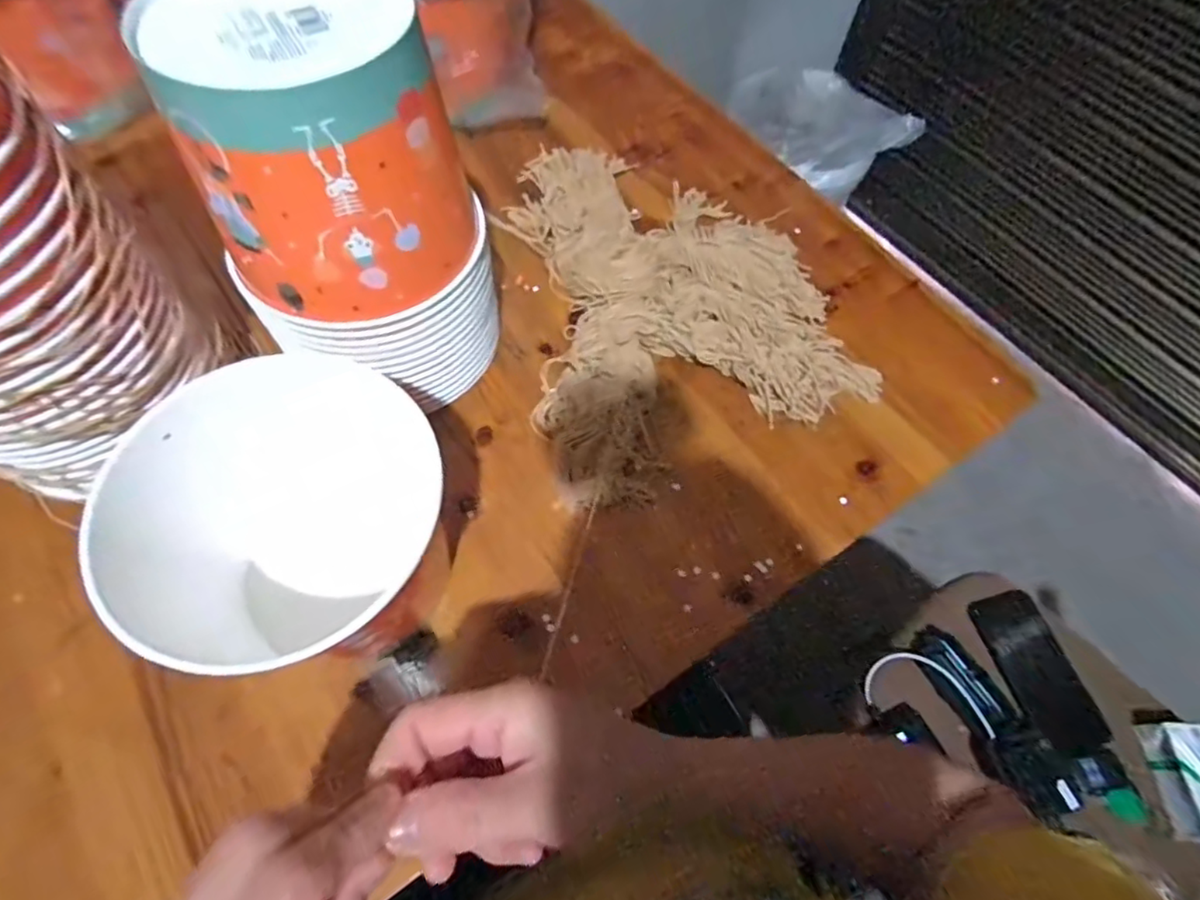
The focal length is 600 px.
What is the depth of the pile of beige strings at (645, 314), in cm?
52.0
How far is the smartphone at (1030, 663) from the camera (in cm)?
68.2
